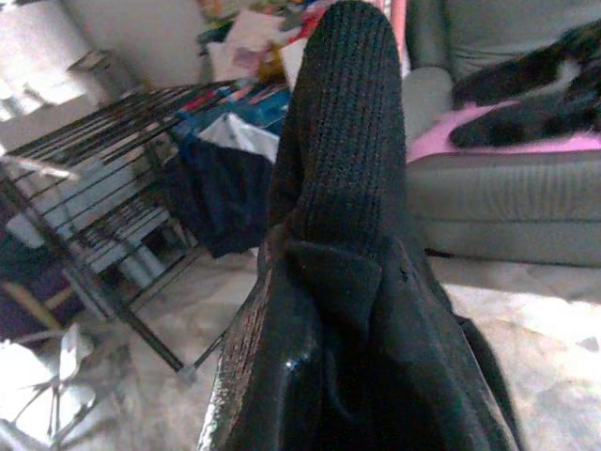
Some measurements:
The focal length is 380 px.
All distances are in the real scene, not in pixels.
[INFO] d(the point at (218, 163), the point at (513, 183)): 76 centimetres.
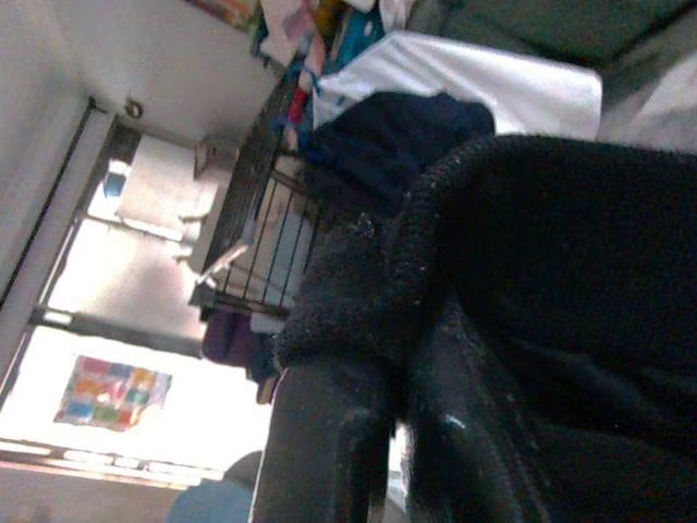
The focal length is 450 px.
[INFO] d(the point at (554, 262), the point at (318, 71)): 151 centimetres.
